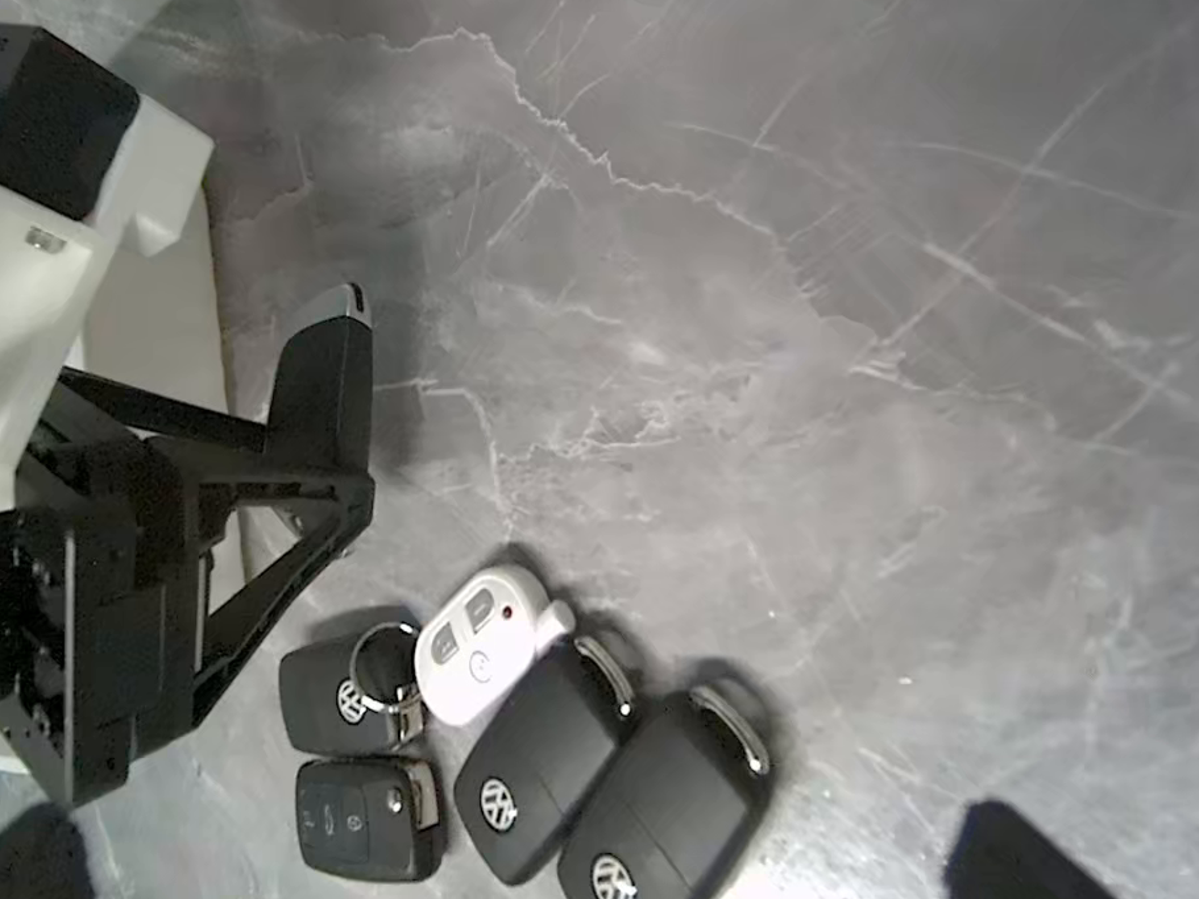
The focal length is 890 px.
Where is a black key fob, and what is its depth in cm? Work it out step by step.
Position in the image: (552, 738)
Edge pixels: (488, 724), (593, 788)
Apparent size = sqrt((593 - 488)^2 + (788 - 724)^2) = 123 px
Real size ≈ 3.3 cm
Depth = focal length * real size / apparent size = 890 * 3.3 / 123 = 23.9 cm
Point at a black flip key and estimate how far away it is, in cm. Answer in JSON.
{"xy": [351, 705], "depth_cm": 28.3}
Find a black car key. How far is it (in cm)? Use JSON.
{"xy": [676, 804], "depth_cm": 20.6}
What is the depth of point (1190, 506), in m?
0.157
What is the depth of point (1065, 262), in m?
0.171
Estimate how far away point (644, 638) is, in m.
0.231
